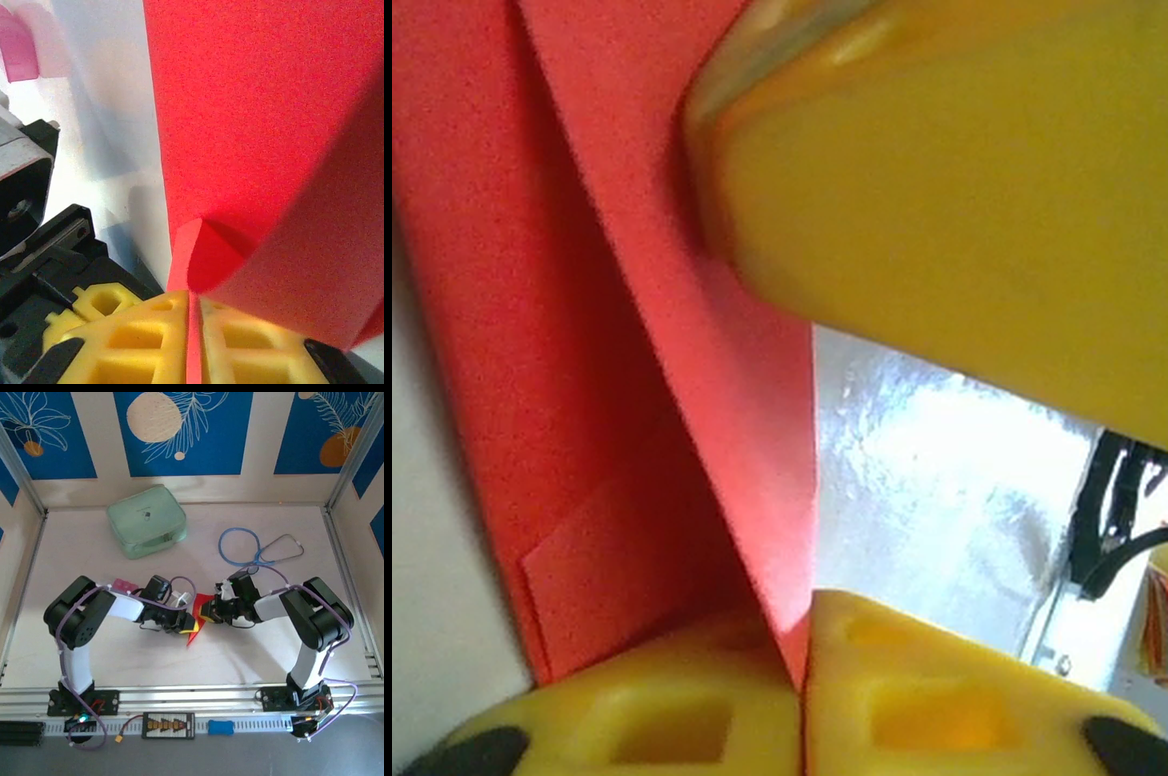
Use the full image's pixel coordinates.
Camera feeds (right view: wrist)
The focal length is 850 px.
How far are the tips of the gripper jaws from the paper located at 614,189? Round it.
Around 6 cm to the paper located at 614,189.
